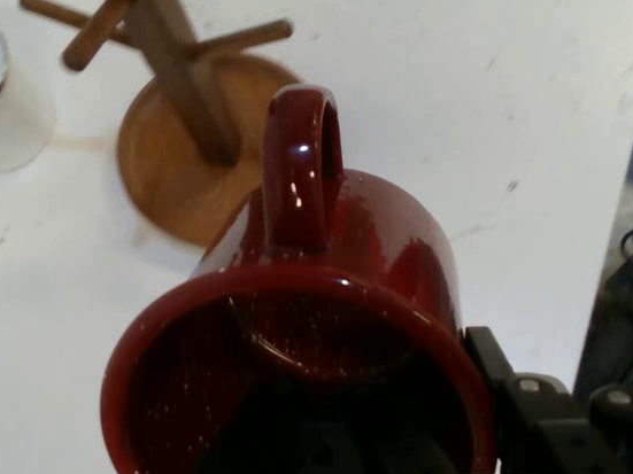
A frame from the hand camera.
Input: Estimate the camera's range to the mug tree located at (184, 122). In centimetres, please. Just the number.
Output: 42.5
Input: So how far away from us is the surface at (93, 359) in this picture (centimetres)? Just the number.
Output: 46.9
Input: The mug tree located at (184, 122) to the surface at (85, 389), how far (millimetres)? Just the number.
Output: 189
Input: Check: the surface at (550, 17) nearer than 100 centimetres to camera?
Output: Yes.
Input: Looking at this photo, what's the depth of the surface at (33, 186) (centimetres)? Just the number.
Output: 51.4
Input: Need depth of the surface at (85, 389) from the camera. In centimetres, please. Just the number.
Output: 46.3
